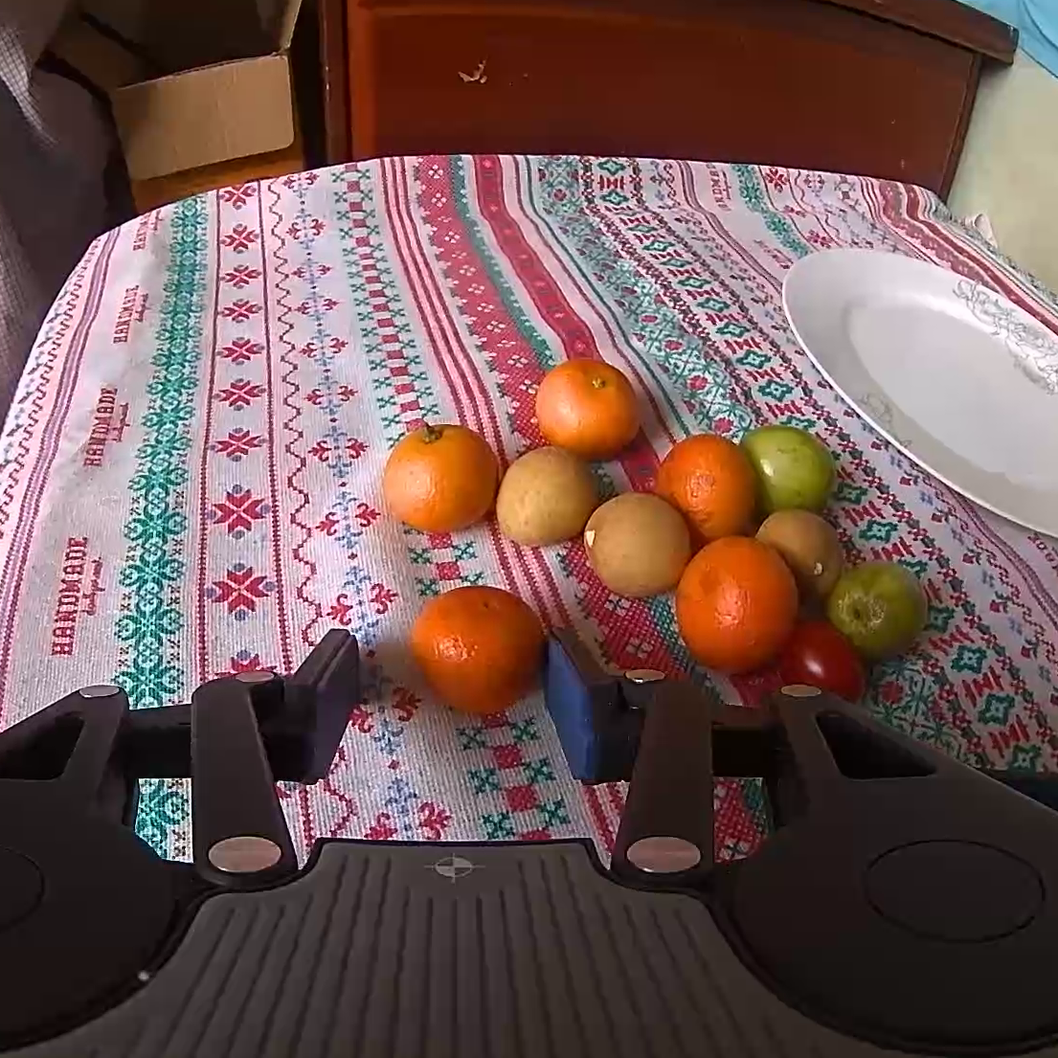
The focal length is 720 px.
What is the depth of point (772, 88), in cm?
35.3
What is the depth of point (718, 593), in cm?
15.9
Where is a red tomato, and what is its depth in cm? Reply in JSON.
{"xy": [819, 658], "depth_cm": 15.6}
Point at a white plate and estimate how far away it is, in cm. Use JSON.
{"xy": [941, 364], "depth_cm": 27.0}
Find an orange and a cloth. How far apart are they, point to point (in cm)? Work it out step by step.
Orange: pixel (479, 644), depth ~ 14.9 cm
Cloth: pixel (180, 520), depth ~ 19.9 cm
Gap across the image ~ 8.9 cm
Depth gap = 19.9 - 14.9 = 5.0 cm
Distance = sqrt(gap across the image**2 + depth gap**2) = sqrt(8.9**2 + 5.0**2) = 10.2 cm
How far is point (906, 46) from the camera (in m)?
0.336
